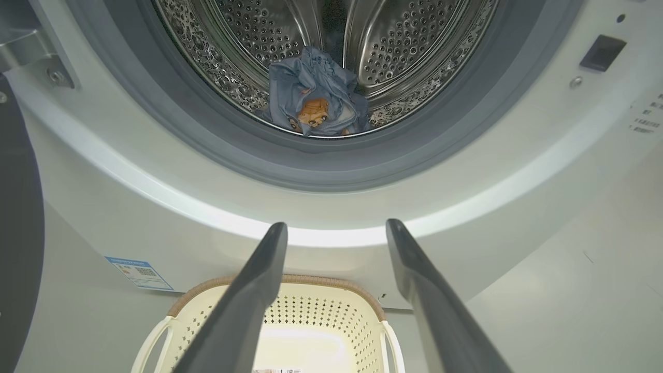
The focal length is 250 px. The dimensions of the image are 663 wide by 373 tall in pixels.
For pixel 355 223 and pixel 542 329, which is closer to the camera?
pixel 355 223

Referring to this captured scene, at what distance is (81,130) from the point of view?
21.5 centimetres

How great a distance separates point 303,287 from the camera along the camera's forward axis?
350mm

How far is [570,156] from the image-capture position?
0.21 meters

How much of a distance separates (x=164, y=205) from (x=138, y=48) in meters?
0.15

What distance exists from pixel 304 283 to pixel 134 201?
224 mm

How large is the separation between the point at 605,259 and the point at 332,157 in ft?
3.19

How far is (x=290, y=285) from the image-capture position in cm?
34.7

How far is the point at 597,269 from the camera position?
68.3cm

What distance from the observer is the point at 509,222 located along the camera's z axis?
25.7cm

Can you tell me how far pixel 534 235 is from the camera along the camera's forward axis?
0.27 metres

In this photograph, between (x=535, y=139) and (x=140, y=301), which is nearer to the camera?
(x=535, y=139)

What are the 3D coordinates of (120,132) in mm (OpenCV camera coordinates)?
(-186, -42, 219)

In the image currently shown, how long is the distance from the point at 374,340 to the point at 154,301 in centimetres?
38.8

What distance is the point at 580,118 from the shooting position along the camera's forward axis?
18.8 cm

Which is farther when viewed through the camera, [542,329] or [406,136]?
[542,329]

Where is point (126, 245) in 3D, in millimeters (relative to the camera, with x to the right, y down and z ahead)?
(-252, 81, 305)

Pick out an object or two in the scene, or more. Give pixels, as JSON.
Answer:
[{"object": "steel drum", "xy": [415, 52]}, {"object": "clothes", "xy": [311, 98]}, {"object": "washing machine door", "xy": [18, 232]}]
